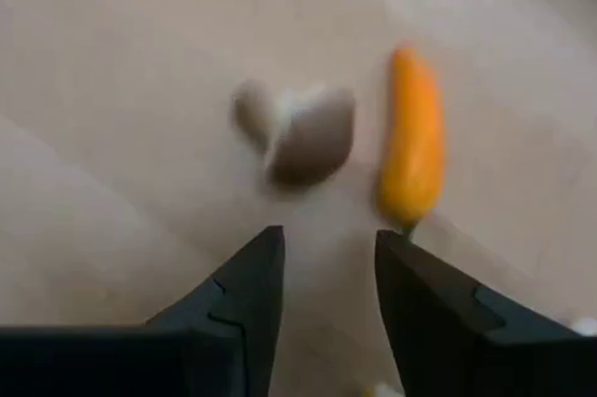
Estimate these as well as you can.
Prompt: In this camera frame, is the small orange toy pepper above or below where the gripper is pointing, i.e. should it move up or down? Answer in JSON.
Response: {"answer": "up"}

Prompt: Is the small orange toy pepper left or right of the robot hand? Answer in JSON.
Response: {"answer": "right"}

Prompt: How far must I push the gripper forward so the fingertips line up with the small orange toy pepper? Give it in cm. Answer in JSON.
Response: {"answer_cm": 1.2}

